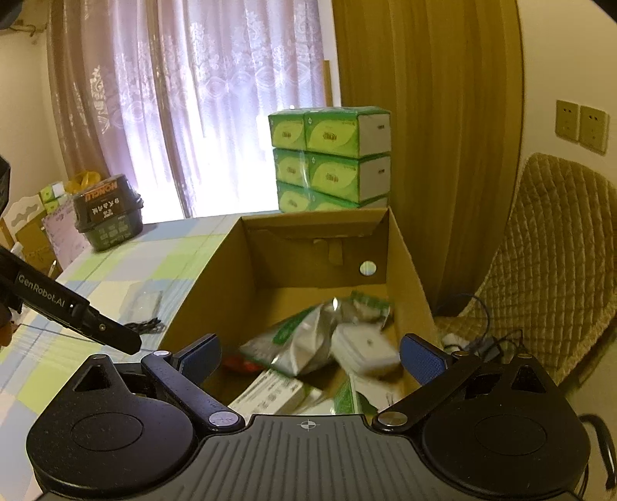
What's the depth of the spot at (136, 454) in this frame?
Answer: 4.0 cm
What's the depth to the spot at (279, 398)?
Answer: 24.2 cm
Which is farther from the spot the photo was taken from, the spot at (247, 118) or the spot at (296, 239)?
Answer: The spot at (247, 118)
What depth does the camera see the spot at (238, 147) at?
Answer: 146.5 cm
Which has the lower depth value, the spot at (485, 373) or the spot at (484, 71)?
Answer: The spot at (485, 373)
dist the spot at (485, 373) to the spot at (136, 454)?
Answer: 9.4 cm
